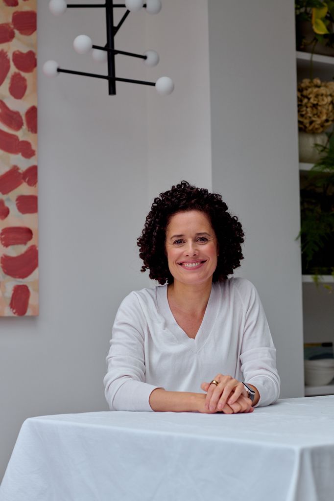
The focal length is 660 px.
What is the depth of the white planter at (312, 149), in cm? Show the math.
Endpoints: (312, 134), (312, 163)
Physical size ≈ 13.5 cm
Size in pixels = 163 - 134 = 29 px
Depth = focal length * physical size / size in pixels = 660 * 13.5 / 29 = 307.2 cm
